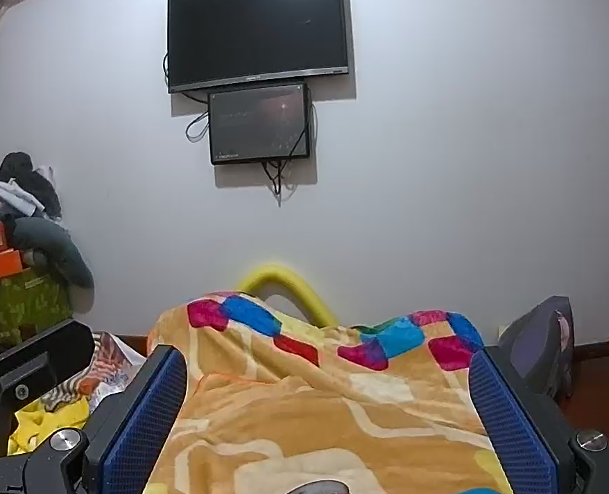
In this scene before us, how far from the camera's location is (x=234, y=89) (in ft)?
5.138

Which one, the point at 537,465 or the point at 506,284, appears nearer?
the point at 537,465

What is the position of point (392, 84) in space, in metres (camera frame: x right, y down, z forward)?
(0.334, -0.625, 1.546)

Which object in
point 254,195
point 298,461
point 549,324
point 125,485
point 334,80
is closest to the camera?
point 125,485

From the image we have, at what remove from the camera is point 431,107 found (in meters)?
1.544

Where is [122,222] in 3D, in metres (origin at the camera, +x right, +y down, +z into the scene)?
(-0.816, -0.110, 1.801)

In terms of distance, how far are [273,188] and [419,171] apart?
575 mm

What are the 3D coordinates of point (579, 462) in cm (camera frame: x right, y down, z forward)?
(6.2, 5.0, 7.4)

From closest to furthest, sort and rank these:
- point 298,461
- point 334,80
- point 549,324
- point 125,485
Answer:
point 125,485 < point 298,461 < point 549,324 < point 334,80

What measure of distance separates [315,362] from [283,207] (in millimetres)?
911

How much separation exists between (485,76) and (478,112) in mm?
154

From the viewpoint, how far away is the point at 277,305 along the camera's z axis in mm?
1751

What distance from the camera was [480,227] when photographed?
161.1 centimetres

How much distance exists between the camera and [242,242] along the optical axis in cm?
175.0

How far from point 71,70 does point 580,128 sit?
2300 millimetres

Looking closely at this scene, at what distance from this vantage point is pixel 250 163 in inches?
66.15

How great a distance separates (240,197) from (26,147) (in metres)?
1.189

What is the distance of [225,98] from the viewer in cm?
156.4

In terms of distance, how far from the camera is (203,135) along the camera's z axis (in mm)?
1684

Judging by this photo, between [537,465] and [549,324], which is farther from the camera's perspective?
[549,324]

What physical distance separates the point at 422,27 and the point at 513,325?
4.087 feet

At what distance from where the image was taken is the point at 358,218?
5.475ft

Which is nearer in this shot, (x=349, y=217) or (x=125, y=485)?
(x=125, y=485)
